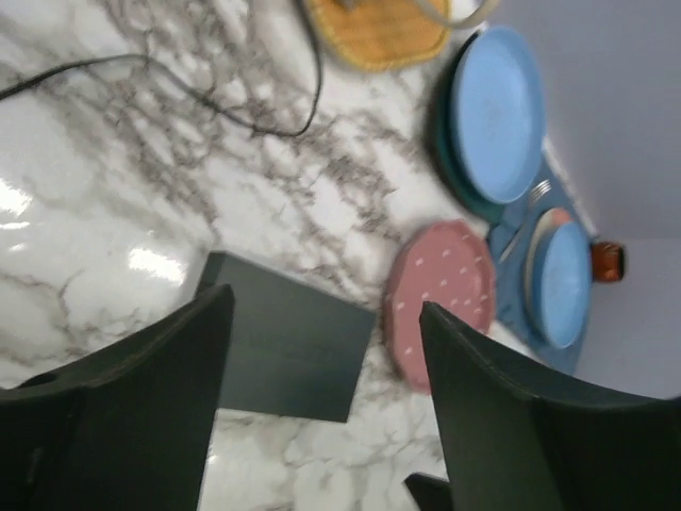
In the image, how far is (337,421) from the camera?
347 mm

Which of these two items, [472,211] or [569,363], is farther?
[569,363]

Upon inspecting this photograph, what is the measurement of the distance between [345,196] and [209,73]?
14.9 centimetres

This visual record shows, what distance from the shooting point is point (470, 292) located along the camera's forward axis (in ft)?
1.672

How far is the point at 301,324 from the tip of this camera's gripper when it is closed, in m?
0.172

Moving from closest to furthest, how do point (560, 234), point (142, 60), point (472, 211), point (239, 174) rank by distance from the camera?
point (142, 60), point (239, 174), point (472, 211), point (560, 234)

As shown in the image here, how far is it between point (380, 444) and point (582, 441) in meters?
0.408

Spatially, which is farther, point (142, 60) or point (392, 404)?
point (392, 404)

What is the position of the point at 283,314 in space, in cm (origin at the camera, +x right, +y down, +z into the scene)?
(-4.4, 3.9, 30.5)

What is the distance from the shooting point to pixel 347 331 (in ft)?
1.148

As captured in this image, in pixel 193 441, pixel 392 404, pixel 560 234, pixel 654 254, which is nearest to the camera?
pixel 193 441

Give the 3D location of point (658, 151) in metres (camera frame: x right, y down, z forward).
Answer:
(0.467, -0.162, 0.612)

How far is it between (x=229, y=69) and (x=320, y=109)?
0.278 ft

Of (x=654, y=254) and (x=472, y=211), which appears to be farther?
(x=654, y=254)

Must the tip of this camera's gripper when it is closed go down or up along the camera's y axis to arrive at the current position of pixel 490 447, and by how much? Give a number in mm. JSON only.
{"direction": "down", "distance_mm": 18}

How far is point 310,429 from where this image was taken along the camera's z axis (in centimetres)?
36.0

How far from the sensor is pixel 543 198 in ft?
2.121

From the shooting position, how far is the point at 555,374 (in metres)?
0.084

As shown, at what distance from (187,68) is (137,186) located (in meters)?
0.087

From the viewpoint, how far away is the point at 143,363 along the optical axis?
0.090m

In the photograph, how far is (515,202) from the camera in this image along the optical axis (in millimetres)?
584

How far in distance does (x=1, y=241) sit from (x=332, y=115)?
0.251 metres

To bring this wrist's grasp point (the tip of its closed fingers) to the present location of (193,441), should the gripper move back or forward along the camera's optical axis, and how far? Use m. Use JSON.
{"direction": "back", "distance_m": 0.036}

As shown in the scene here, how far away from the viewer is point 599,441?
5.0cm

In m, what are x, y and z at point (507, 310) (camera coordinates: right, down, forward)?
(0.227, 0.069, 0.575)

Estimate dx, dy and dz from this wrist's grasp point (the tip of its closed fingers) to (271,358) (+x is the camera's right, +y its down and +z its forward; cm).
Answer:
(-4.5, 5.1, 15.1)

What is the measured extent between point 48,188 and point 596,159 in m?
0.742
